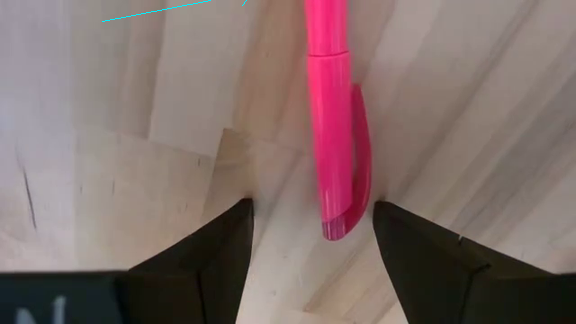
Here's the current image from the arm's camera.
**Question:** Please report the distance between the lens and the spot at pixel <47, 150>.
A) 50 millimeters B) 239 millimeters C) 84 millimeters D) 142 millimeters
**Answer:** C

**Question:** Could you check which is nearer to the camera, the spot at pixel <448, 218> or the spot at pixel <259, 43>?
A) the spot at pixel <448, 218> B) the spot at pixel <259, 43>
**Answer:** B

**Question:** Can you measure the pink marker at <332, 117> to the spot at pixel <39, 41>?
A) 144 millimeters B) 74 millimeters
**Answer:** B

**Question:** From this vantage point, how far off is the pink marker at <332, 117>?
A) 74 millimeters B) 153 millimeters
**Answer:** A

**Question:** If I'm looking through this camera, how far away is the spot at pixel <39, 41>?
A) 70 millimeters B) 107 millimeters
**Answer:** A

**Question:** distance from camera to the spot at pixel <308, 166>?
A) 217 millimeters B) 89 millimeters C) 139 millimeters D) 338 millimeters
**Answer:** B

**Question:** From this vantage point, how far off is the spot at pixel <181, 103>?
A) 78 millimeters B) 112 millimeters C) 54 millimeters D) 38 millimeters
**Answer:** A

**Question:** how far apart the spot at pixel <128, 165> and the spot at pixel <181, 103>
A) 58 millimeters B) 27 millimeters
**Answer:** B

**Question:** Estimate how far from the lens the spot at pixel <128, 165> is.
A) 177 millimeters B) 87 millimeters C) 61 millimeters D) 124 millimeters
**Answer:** B

